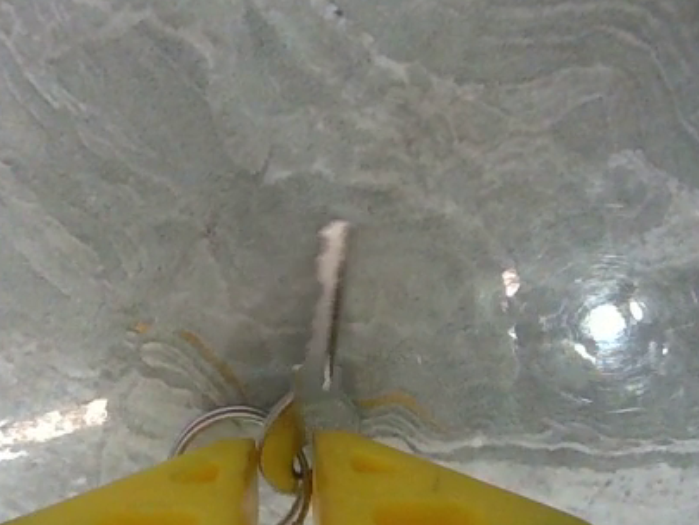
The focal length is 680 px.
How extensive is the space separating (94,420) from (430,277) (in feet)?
0.175

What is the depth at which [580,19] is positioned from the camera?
89 millimetres

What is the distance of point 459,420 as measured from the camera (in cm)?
10.5

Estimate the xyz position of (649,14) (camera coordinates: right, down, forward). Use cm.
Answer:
(3.9, -3.2, 8.9)

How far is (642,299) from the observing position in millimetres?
102

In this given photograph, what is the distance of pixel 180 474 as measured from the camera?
0.262ft

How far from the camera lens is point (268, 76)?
0.281 feet

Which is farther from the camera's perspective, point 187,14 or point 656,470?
point 656,470

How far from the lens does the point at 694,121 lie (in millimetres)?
95

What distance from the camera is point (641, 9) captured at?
0.089 metres

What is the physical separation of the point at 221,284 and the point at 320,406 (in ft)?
0.078

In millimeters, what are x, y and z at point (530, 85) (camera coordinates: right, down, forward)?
(24, -23, 90)

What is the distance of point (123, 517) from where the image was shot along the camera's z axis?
72mm

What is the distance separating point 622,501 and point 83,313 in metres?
0.088

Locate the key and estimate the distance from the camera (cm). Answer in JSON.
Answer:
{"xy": [328, 296], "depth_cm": 9.6}

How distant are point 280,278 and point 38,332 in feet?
0.116
